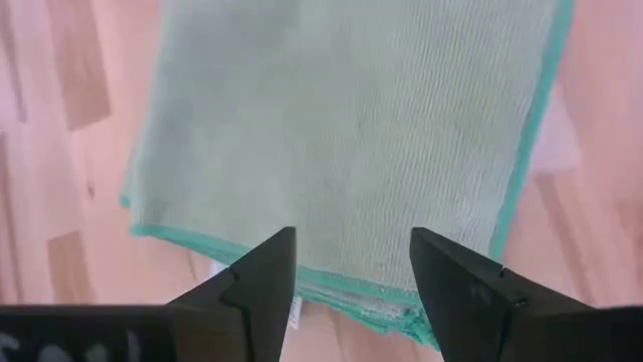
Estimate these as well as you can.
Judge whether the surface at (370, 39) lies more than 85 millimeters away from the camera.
yes
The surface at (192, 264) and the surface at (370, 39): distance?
Straight line: 172 millimeters.
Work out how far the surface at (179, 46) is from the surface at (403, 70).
It's about 148 millimeters.
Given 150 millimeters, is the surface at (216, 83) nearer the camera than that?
no
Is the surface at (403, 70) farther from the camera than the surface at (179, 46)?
no
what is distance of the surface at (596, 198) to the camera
Somewhere near 142 millimeters.
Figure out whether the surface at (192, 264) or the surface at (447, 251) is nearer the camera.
Closer: the surface at (447, 251)
